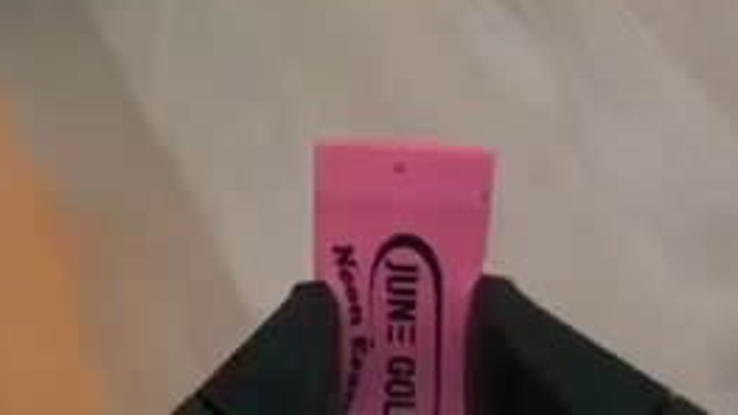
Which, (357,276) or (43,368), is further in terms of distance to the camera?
(43,368)

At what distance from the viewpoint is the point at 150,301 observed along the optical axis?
0.830ft

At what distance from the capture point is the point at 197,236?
25.9 cm

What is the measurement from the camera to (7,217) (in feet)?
0.864

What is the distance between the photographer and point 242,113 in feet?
0.891

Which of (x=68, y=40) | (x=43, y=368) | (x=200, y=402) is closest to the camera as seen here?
(x=200, y=402)

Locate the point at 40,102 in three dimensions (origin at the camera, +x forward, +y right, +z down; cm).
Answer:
(27.6, -10.3, -3.3)

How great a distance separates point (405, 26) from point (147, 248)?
103mm

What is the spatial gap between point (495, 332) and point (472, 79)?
18.8cm

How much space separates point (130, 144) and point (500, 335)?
0.661 feet

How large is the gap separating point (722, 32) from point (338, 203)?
0.669ft

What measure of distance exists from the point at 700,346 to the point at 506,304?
0.529 feet

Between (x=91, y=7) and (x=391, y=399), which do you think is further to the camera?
(x=91, y=7)

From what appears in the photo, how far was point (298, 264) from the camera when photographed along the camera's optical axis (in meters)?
0.254

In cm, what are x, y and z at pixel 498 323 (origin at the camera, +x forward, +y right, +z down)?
(9.3, 1.3, 1.2)

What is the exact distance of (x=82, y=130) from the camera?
0.273 metres

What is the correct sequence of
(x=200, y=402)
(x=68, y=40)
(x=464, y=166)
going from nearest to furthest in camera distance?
(x=200, y=402) < (x=464, y=166) < (x=68, y=40)

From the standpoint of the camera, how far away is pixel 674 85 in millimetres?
267

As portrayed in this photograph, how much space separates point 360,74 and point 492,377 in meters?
0.193

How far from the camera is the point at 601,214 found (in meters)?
0.255

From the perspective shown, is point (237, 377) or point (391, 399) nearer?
point (237, 377)

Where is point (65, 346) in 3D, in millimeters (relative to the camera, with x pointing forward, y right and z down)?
(249, -84, 38)

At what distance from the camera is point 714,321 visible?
24.4 cm
